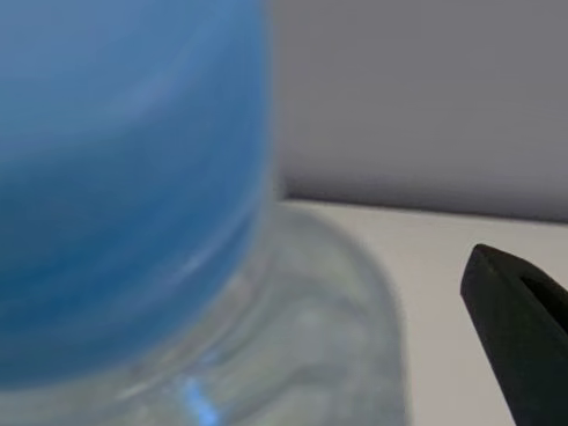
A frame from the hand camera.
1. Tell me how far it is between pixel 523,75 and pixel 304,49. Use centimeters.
6.1 centimeters.
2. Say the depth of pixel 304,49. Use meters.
0.233 meters.
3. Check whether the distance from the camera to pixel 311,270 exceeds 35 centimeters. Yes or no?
No.
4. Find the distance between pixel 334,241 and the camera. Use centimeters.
26.1 centimeters.
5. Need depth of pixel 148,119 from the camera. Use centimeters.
24.1 centimeters.
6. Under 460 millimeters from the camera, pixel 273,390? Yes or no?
Yes.
